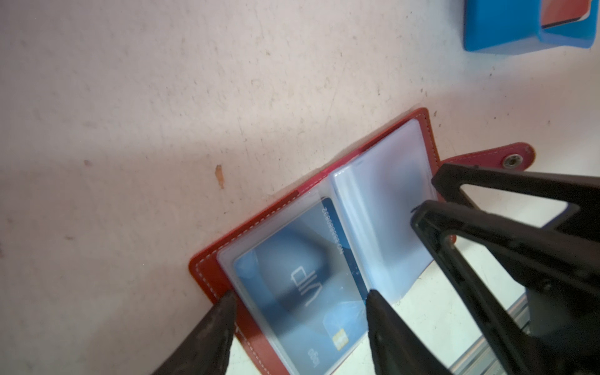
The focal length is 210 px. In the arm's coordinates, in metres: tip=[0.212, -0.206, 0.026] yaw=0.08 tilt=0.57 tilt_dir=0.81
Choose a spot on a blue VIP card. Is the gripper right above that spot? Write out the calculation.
Blue VIP card: at (298, 275)
Spot straight below the gripper: (289, 290)
Gap right in the image ~ 0.006 m
Gap up in the image ~ 0.007 m
Image right, in the arm's axes = (cos(yaw), sin(yaw)) = (cos(0.08), sin(0.08)) = (0.997, 0.080)
Image up, in the arm's axes = (-sin(yaw), cos(yaw)) = (-0.080, 0.997)
Move = gap right * image right + gap up * image up = 0.006 * (0.997, 0.080) + 0.007 * (-0.080, 0.997) = (0.005, 0.007) m
Target = tip + move = (0.212, -0.206) + (0.005, 0.007) = (0.217, -0.199) m
Distance to move = sqrt(0.005**2 + 0.007**2) = 0.009 m
Lined up (within 0.02 m)? 0.009 < 0.02, so yes
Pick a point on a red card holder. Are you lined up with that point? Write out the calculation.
Red card holder: at (515, 157)
Spot straight below the gripper: (289, 290)
Gap right in the image ~ 0.127 m
Gap up in the image ~ 0.063 m
Image right, in the arm's axes = (cos(yaw), sin(yaw)) = (cos(0.08), sin(0.08)) = (0.997, 0.080)
Image up, in the arm's axes = (-sin(yaw), cos(yaw)) = (-0.080, 0.997)
Move = gap right * image right + gap up * image up = 0.127 * (0.997, 0.080) + 0.063 * (-0.080, 0.997) = (0.122, 0.073) m
Target = tip + move = (0.212, -0.206) + (0.122, 0.073) = (0.334, -0.133) m
Distance to move = sqrt(0.122**2 + 0.073**2) = 0.142 m
Lined up (within 0.02 m)? 0.142 >= 0.02, so no
